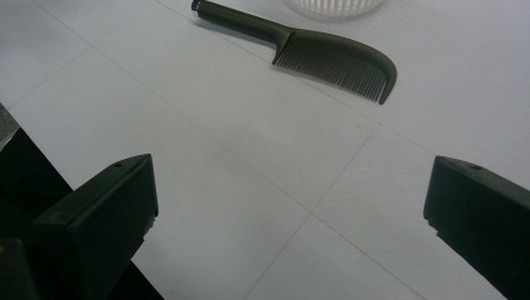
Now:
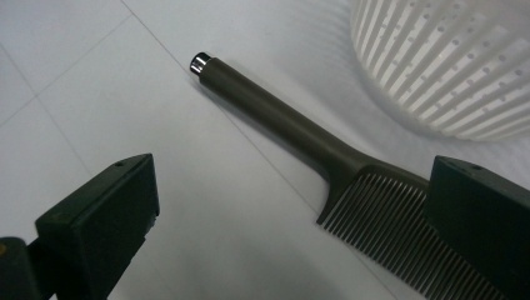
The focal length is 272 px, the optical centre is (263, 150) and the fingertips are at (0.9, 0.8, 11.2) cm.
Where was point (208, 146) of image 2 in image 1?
[204, 48]
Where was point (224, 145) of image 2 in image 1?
[214, 46]
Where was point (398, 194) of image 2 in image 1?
[317, 43]
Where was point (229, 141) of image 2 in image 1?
[216, 44]
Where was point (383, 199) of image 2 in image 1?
[308, 47]
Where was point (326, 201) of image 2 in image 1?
[275, 53]
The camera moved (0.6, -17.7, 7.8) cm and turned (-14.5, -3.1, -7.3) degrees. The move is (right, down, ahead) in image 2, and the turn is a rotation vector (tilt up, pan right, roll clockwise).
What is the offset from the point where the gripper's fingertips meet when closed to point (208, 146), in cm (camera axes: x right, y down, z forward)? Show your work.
Match in image 1: (204, 48)
Lens distortion: small
Without the rotation = (204, 48) rotated by (14.5, 3.1, 7.3) degrees = (232, -46)
Disparity in y = -46 - 146 = -192 px
Pixels from centre = -46 - 150 = -196 px
Depth = (focal length · move down - pixels from centre · move ahead) / disparity = (272 · (-17.7) - (-196) · 7.8) / (-192) = (-4814.4 - (-1528.8)) / (-192) = -3285.6 / (-192) = 17.1 cm
Right of the camera = (x - centre x) · depth / focal length = (208 - 263) · 17.1 / 272 = -3.5 cm
Down from the camera = (y - centre y) · depth / focal length = (146 - 150) · 17.1 / 272 = -0.3 cm
From the fingertips = (right, down, depth) - fingertips = (-3.5, -0.3, 17.1) - (0.9, 0.8, 11.2) = (-4.4, -1.1, 5.9) cm
Between the fingers? no
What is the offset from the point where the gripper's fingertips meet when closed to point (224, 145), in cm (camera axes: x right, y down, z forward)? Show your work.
Match in image 1: (214, 46)
Lens distortion: small
Without the rotation = (214, 46) rotated by (14.5, 3.1, 7.3) degrees = (243, -48)
Disparity in y = -48 - 145 = -193 px
Pixels from centre = -48 - 150 = -198 px
Depth = (focal length · move down - pixels from centre · move ahead) / disparity = (272 · (-17.7) - (-198) · 7.8) / (-193) = (-4814.4 - (-1544.4)) / (-193) = -3270 / (-193) = 16.9 cm
Right of the camera = (x - centre x) · depth / focal length = (224 - 263) · 16.9 / 272 = -2.4 cm
Down from the camera = (y - centre y) · depth / focal length = (145 - 150) · 16.9 / 272 = -0.3 cm
From the fingertips = (right, down, depth) - fingertips = (-2.4, -0.3, 16.9) - (0.9, 0.8, 11.2) = (-3.3, -1.1, 5.7) cm
Between the fingers? no
